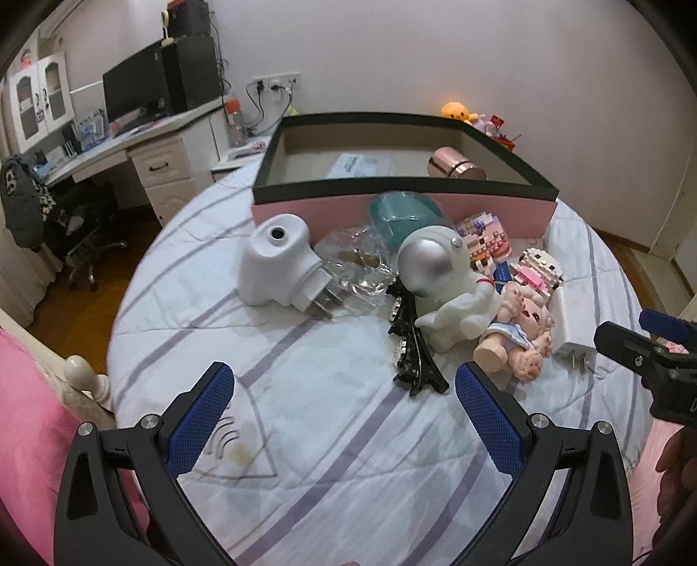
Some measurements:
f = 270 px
How much distance separates the camera from the spot at pixel column 414, row 416, in m?
0.124 m
Need to know the nearer one: the spot at pixel column 252, row 249 or the spot at pixel column 409, row 206.
the spot at pixel column 252, row 249
The spot at pixel column 192, row 344 and the spot at pixel column 319, row 465: which is further from the camera?
the spot at pixel column 192, row 344
